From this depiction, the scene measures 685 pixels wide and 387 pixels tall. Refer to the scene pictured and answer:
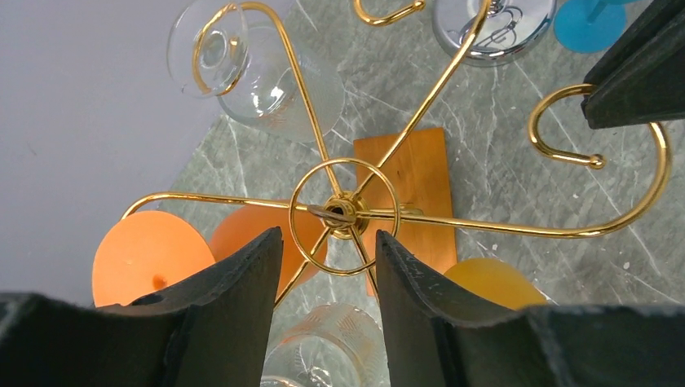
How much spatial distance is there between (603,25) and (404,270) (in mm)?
486

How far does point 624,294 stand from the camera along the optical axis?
40.3 cm

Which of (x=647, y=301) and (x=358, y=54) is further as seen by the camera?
(x=358, y=54)

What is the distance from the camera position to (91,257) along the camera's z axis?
57.1 centimetres

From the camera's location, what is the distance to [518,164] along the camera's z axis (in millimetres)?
442

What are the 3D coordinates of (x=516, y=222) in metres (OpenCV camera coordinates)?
(0.218, 0.037, 0.439)

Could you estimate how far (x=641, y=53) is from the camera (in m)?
0.114

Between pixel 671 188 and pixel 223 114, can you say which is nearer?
pixel 671 188

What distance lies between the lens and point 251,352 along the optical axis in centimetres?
10.1

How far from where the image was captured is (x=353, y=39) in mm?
511

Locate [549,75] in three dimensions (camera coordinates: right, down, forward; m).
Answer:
(0.257, -0.147, 0.435)

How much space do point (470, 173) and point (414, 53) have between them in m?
0.182

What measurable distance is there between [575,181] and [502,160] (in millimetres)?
86

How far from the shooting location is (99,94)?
0.412 meters

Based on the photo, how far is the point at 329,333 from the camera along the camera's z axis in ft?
0.636

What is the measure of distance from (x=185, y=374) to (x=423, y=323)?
0.043m

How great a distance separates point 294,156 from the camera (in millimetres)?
531

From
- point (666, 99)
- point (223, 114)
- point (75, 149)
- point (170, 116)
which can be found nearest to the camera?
point (666, 99)

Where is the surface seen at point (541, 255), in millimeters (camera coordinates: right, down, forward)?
(244, 76, 430)

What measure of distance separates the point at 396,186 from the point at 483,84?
0.174 meters

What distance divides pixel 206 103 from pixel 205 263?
0.442 m

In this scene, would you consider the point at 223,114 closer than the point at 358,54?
No

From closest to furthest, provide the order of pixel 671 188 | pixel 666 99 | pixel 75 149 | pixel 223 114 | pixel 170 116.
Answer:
pixel 666 99 → pixel 671 188 → pixel 75 149 → pixel 170 116 → pixel 223 114
